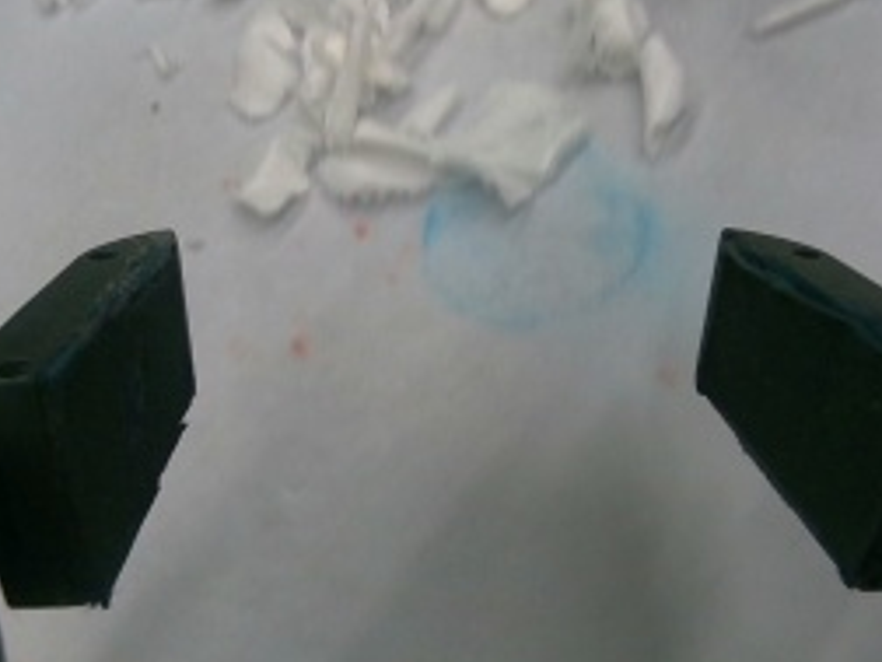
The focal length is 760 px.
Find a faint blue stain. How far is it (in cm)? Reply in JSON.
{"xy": [523, 267], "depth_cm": 14.7}
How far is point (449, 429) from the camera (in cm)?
13.5
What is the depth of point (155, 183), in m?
0.19
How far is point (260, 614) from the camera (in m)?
0.13
